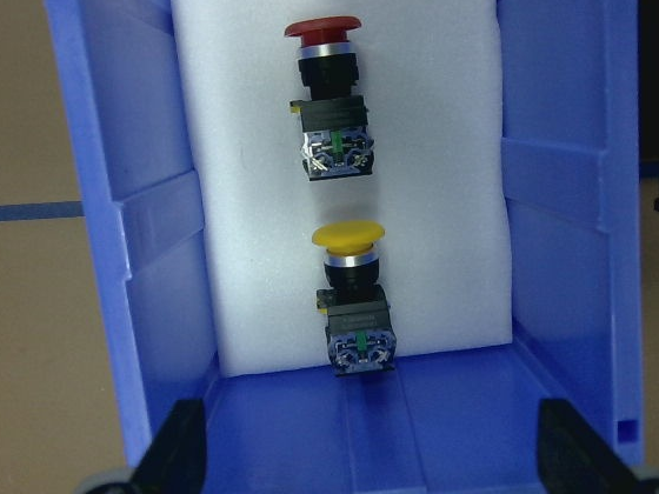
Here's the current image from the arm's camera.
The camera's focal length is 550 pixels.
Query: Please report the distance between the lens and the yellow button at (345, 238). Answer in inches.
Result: 10.8 in
